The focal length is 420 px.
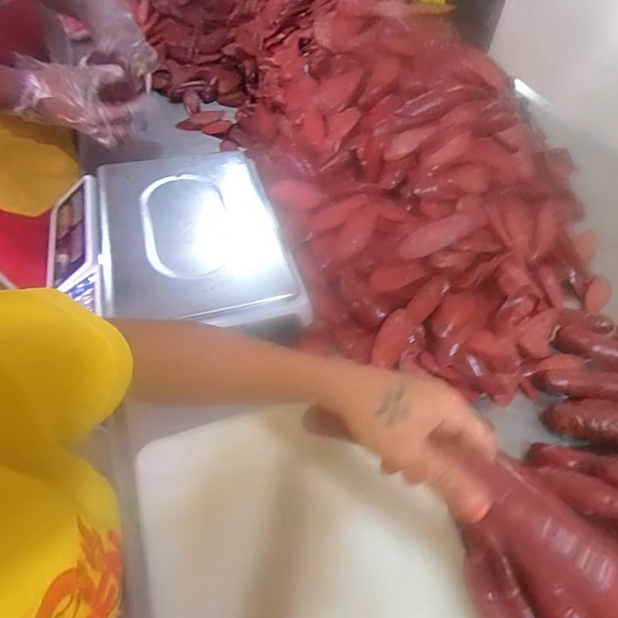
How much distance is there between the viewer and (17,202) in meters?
0.81

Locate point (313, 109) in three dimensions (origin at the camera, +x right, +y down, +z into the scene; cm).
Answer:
(0.7, -32.7, 68.4)

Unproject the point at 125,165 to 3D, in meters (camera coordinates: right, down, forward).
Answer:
(-0.285, -0.223, 0.649)

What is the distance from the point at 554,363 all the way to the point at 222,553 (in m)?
0.48

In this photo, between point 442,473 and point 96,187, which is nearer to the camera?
point 442,473

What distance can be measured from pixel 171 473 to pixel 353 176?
473 millimetres

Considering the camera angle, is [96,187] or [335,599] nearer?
[335,599]

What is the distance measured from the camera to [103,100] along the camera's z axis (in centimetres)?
68.0

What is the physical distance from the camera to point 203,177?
2.125ft

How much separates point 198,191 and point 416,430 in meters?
0.50

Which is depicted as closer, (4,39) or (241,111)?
(4,39)

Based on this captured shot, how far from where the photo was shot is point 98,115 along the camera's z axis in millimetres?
665

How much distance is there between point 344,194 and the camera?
0.59 m

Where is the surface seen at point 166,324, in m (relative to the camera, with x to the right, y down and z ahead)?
(-0.117, 0.013, 0.343)

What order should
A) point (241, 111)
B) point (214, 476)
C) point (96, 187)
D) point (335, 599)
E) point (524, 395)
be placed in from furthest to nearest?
point (241, 111) → point (96, 187) → point (524, 395) → point (214, 476) → point (335, 599)

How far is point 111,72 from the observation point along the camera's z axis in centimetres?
65.1

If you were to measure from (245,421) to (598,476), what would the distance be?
1.254 ft

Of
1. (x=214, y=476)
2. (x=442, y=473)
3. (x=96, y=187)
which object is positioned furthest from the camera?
(x=96, y=187)

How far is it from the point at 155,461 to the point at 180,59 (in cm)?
101.7

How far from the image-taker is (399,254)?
0.56m

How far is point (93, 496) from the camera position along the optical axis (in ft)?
0.92

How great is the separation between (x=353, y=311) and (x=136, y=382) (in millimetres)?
296

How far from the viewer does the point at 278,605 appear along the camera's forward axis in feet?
1.31
